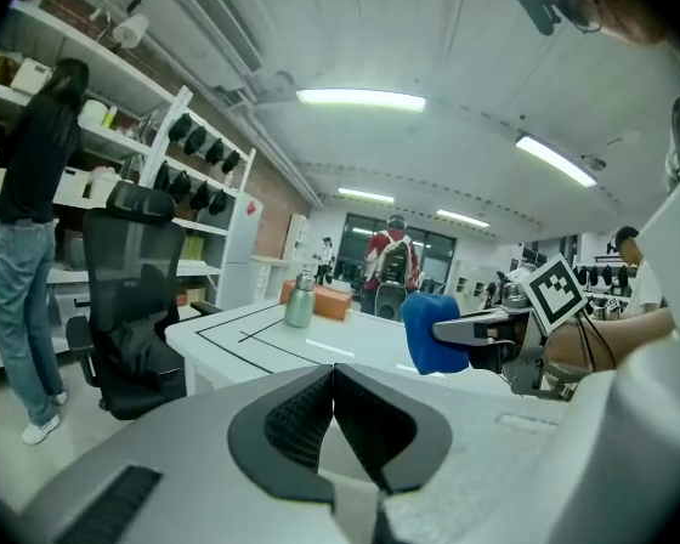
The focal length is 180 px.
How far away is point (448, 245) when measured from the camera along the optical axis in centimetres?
483.1

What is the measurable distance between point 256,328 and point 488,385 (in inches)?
22.60

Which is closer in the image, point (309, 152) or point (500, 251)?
point (309, 152)

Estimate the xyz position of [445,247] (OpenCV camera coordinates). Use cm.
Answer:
(300.1, -70.9, 484.6)

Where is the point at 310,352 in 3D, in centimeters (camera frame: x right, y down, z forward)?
(-6.1, 16.9, 36.3)

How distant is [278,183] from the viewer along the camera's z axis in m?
3.62

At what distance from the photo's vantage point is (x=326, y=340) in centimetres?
44.1

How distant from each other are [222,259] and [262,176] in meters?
2.09

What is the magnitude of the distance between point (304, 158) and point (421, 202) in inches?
116.15

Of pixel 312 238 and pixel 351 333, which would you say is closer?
pixel 351 333

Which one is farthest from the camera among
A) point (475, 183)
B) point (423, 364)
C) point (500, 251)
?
point (500, 251)

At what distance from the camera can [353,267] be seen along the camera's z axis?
526.0 centimetres

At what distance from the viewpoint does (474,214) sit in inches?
144.23

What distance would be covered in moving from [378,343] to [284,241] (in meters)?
4.44

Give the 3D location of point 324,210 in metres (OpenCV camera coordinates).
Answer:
(-0.454, -1.862, 5.385)

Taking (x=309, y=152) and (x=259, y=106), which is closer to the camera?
(x=259, y=106)

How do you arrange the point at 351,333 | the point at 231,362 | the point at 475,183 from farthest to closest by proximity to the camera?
the point at 475,183 > the point at 351,333 > the point at 231,362

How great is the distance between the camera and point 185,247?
1513mm

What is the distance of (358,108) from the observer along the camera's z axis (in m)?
1.88

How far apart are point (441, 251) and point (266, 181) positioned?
4759mm

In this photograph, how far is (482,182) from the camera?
257.6 cm

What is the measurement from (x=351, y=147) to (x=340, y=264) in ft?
10.41

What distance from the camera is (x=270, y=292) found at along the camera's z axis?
338.8 cm
